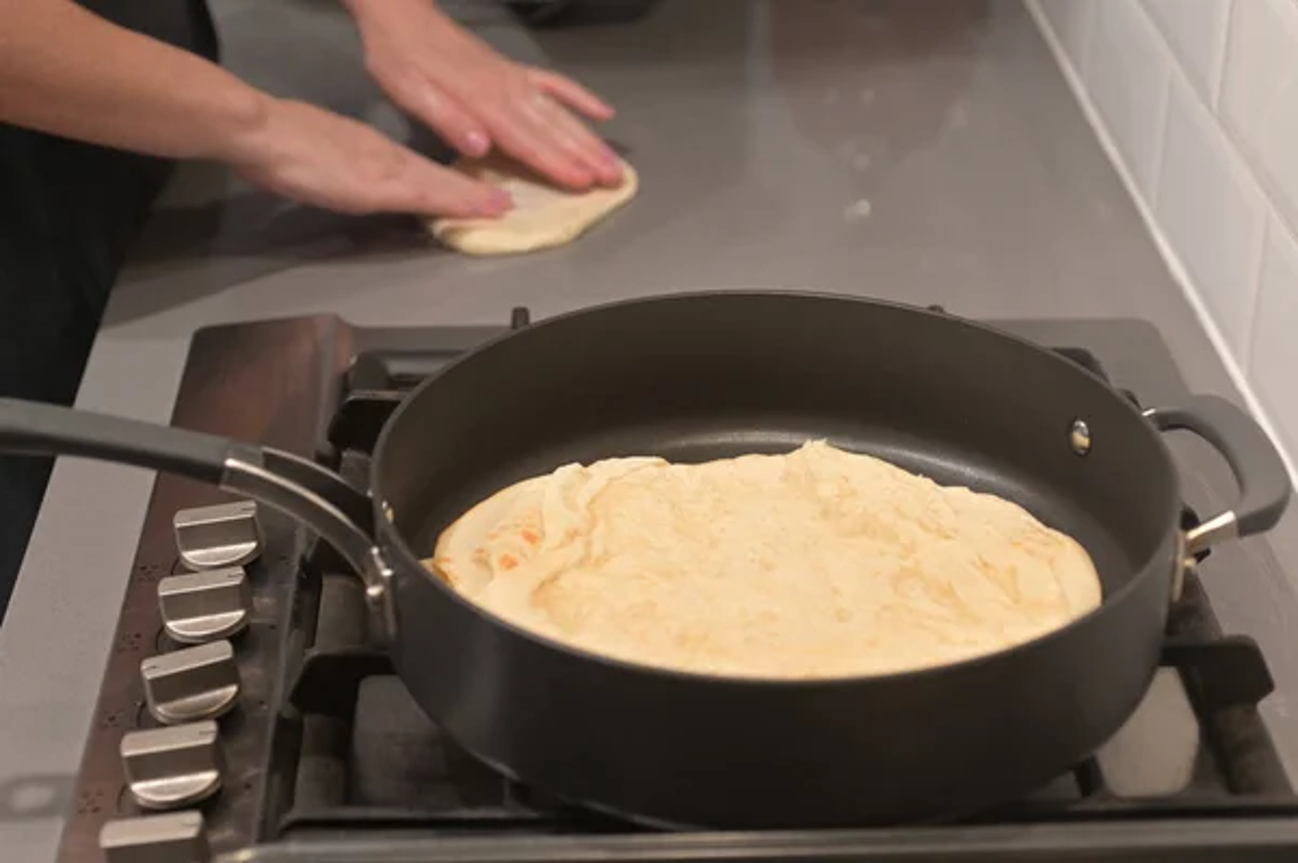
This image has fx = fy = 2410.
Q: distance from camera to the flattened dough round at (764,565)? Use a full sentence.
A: Looking through the camera, the flattened dough round at (764,565) is about 902 mm away.
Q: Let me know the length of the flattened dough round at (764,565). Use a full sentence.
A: Physically, the flattened dough round at (764,565) is about 246 mm in length.
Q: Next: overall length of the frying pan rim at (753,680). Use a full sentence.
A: The object referred to as the frying pan rim at (753,680) is roughly 272 mm long.
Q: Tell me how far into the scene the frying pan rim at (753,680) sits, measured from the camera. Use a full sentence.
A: Measured from the camera, the frying pan rim at (753,680) is 762 mm away.
